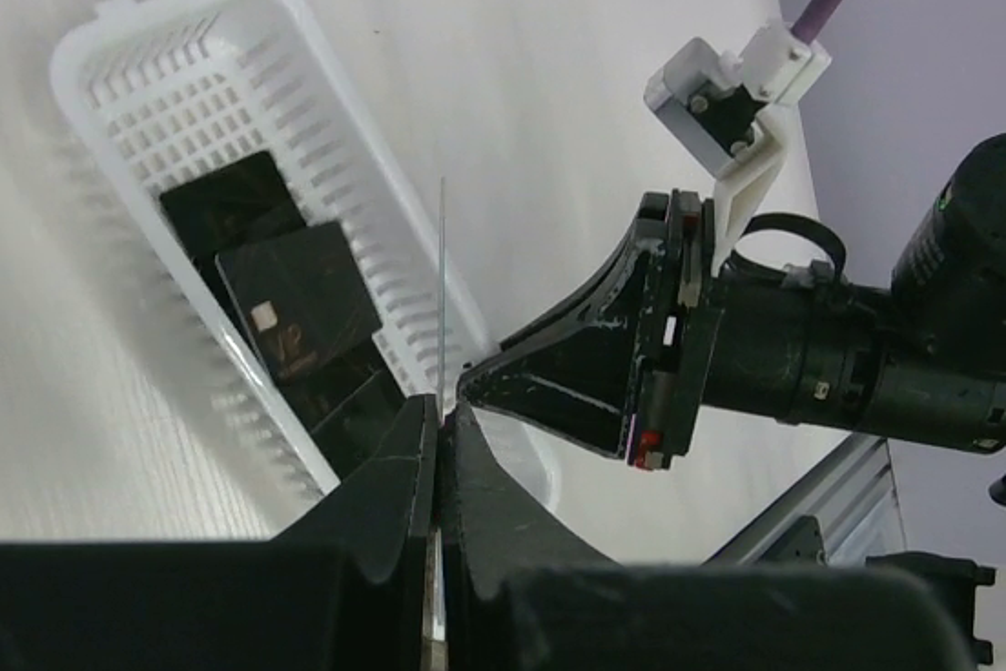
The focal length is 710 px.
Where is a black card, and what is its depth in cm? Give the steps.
Pixel: (296, 287)
Edge pixels: (275, 239), (328, 363)
Size in the image = √((328 − 275)² + (363 − 239)²) = 135 px
True size ≈ 5.6 cm
Depth = focal length × true size ÷ size in the image = 710 × 5.6 ÷ 135 = 29.5 cm
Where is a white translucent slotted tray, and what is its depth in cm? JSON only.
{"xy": [214, 72], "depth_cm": 29.1}
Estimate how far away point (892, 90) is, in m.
0.681
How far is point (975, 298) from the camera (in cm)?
21.3
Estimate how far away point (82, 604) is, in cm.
3.2
